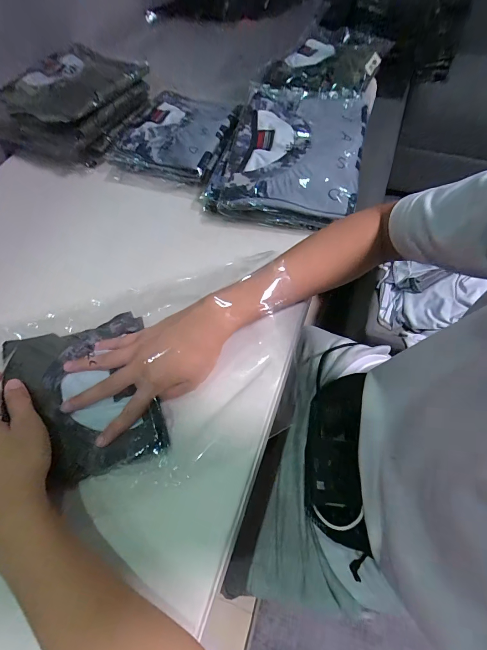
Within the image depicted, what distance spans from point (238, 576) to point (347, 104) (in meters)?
0.769

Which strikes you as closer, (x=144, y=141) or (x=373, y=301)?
(x=144, y=141)

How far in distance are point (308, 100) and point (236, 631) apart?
1.213 meters

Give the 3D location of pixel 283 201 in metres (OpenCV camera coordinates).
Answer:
(0.056, -0.176, 0.454)

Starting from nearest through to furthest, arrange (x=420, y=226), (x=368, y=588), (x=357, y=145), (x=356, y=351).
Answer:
(x=420, y=226) < (x=368, y=588) < (x=357, y=145) < (x=356, y=351)

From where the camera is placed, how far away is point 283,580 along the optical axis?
1.428 feet

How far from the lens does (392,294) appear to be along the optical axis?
3.142ft

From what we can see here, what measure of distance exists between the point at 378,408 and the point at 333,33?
2.659ft

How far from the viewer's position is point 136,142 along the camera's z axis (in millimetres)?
534

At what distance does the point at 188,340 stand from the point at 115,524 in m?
0.196

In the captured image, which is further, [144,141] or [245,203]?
[144,141]

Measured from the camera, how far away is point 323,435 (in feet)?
1.478

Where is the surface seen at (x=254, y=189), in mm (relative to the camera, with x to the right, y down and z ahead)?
(15, -194, 458)

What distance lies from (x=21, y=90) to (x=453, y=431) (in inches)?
30.18

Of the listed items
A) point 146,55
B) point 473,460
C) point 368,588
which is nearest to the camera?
point 473,460

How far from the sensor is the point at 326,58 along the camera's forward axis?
22.95 inches

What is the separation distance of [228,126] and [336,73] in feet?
0.676

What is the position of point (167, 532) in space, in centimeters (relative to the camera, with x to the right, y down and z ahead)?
(-7.5, 20.4, 29.7)

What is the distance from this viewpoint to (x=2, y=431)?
277mm

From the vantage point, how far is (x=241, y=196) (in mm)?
457

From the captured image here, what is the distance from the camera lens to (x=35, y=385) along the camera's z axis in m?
0.333

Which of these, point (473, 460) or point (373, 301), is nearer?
point (473, 460)

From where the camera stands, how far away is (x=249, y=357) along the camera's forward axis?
389 millimetres
